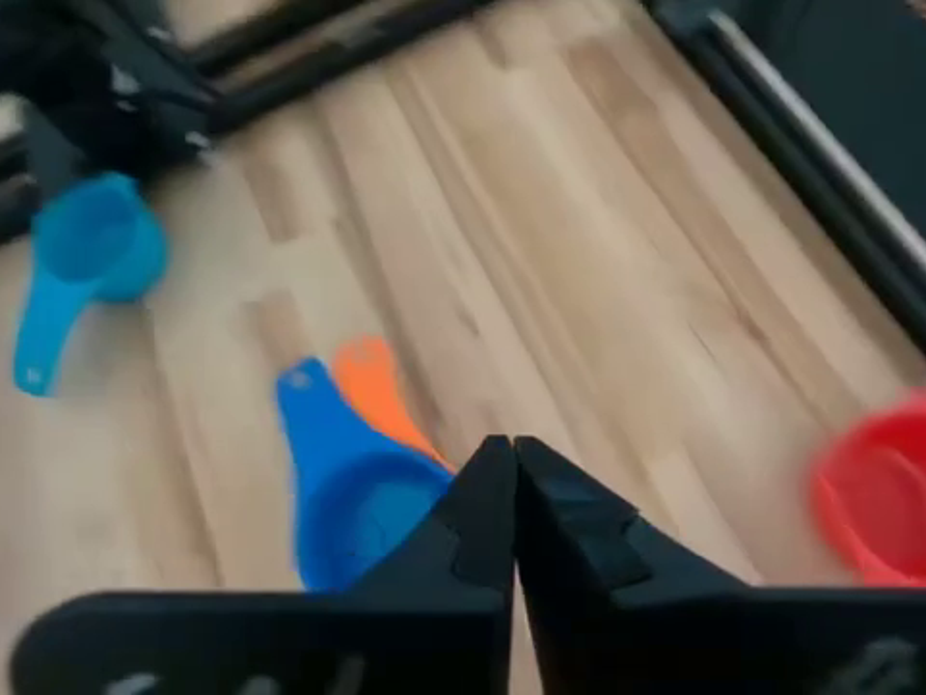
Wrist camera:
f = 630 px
How far in front of the tool tip does the blue measuring cup at (101, 240) sit along the tool axis, ignoring sideways offset?
=> 309 mm.
Tell me the up/down offset of the red cup at (919, 483) relative to the end effector's line of sight in the wrist image.
=> Down 108 mm.
Tell me whether the jaws would still fall short of the red cup at (919, 483) once pushed 200 mm along their axis.
=> No.
left/right distance from the fingertips to the blue measuring cup at (101, 240)
=> Left 244 mm.
